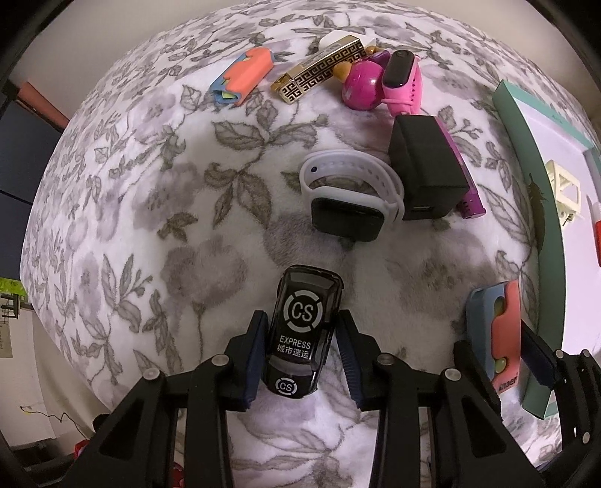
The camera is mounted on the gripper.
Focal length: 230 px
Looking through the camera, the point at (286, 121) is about 15 centimeters away.
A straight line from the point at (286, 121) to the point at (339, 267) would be 11 centimeters long.
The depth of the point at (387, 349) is 11 centimeters.
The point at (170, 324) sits 14 centimeters from the camera.
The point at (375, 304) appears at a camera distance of 12 centimeters.
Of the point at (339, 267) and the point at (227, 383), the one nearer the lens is the point at (227, 383).
